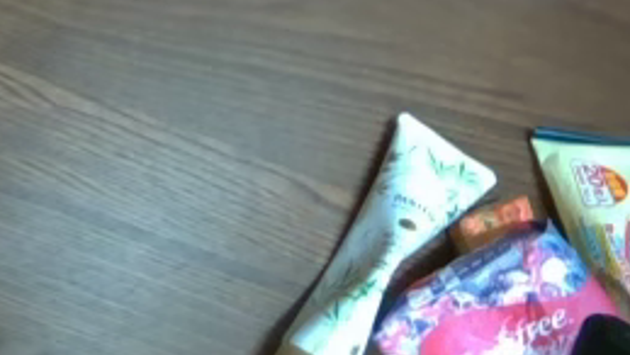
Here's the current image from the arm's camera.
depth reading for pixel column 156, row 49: 53 centimeters
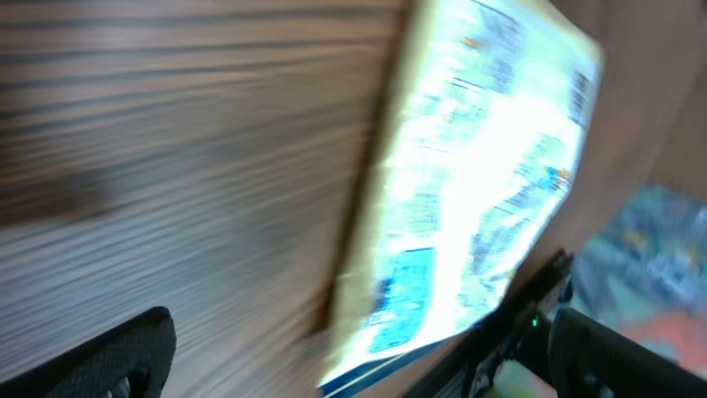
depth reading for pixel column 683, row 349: 80 centimeters
